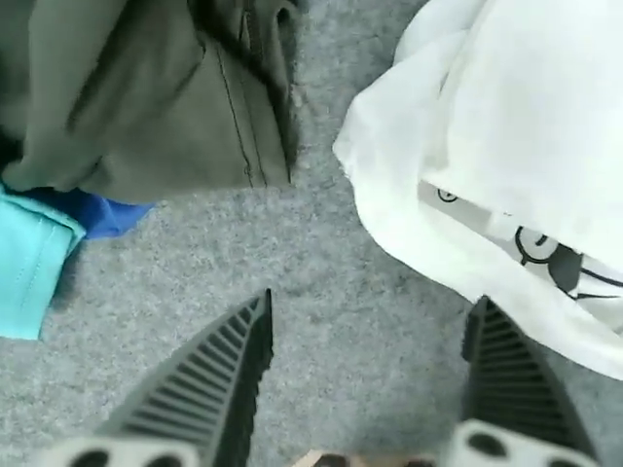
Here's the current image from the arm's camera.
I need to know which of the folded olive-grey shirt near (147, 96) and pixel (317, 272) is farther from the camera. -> pixel (317, 272)
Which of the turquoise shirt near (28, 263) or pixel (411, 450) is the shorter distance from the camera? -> turquoise shirt near (28, 263)
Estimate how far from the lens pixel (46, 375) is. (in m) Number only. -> 0.221
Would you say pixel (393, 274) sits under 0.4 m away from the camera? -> Yep.
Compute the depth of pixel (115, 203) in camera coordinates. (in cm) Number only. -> 18.4
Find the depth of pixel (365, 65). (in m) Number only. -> 0.182
